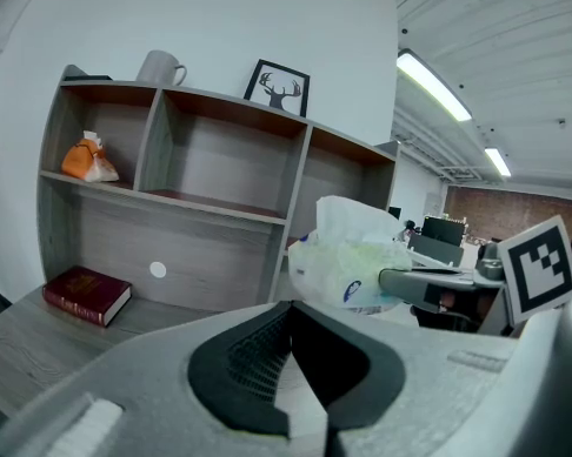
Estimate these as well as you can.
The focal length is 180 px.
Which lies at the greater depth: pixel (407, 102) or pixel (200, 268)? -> Pixel (407, 102)
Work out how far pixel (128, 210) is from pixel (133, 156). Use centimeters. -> About 14.1 cm
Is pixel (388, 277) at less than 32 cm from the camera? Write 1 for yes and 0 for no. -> 1
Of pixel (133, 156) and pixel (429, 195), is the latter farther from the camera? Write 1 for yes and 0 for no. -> 1
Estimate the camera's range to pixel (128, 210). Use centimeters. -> About 38.3 cm
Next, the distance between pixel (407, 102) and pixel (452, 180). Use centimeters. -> About 309.7 cm
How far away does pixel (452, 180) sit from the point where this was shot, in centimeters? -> About 344.8 cm
